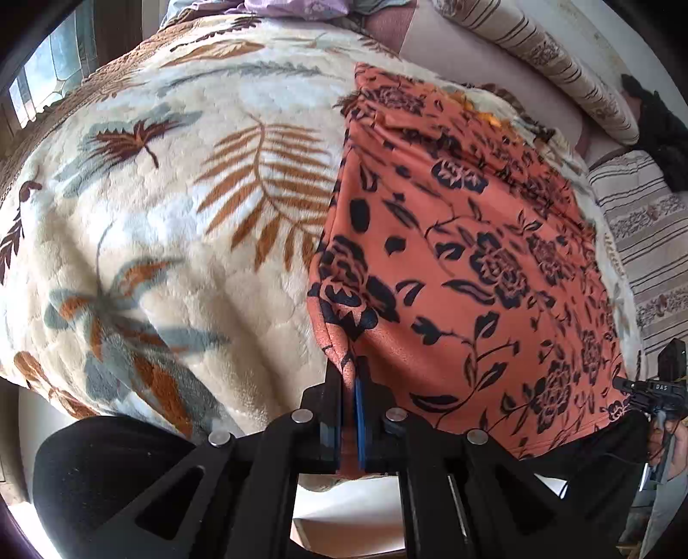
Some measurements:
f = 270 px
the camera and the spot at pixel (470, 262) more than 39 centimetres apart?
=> no
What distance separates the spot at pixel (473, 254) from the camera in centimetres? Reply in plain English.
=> I'd say 19.1 centimetres.
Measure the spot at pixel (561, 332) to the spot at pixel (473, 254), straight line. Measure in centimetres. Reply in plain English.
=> Roughly 13.8 centimetres.
